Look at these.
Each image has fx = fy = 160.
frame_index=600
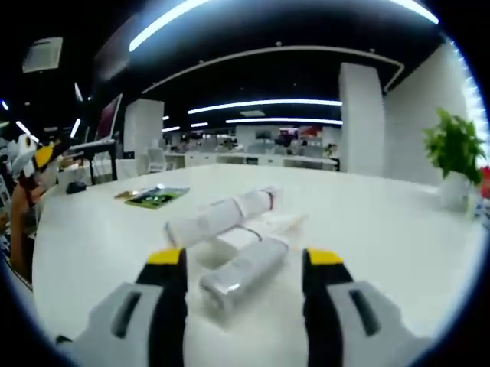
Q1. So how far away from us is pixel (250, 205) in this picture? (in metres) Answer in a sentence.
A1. The camera is separated from pixel (250, 205) by 0.204m.

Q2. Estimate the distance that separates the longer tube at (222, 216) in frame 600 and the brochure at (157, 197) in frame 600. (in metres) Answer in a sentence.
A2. The brochure at (157, 197) in frame 600 lies at a distance from the longer tube at (222, 216) in frame 600 of about 0.281m.

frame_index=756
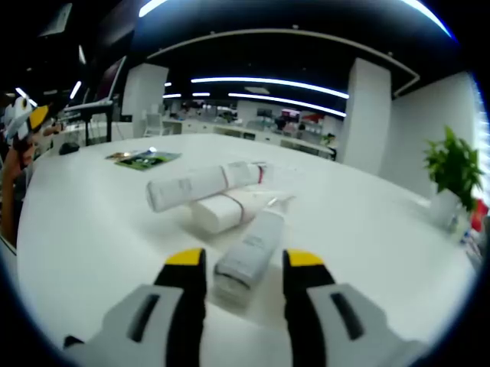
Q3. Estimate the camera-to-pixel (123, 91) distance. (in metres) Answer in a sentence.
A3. The estimated depth of pixel (123, 91) from the camera is 3.309m.

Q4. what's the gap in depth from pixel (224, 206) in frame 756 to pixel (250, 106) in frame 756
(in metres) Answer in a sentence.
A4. With pixel (224, 206) in frame 756 set to zero depth, pixel (250, 106) in frame 756 sits at 5.313m.

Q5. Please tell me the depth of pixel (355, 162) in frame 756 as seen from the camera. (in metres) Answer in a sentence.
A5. In camera coordinates, pixel (355, 162) in frame 756 has a depth of 2.140m.

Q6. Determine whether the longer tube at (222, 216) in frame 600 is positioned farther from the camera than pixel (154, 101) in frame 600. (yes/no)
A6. no

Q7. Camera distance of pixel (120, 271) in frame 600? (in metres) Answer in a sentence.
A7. The depth of pixel (120, 271) in frame 600 is 0.113m.

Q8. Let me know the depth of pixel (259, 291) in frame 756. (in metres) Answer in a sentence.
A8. The distance between the lens and pixel (259, 291) in frame 756 is 0.100m.

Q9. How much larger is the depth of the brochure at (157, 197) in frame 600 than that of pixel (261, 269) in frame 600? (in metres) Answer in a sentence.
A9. Seen from the camera, the brochure at (157, 197) in frame 600 lies further off than pixel (261, 269) in frame 600 by about 0.251m.

